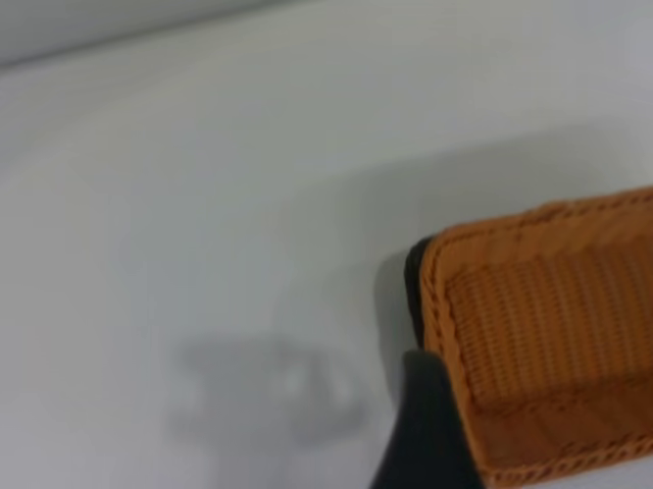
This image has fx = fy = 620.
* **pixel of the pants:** not in the image
* **can see the brown basket:** YES
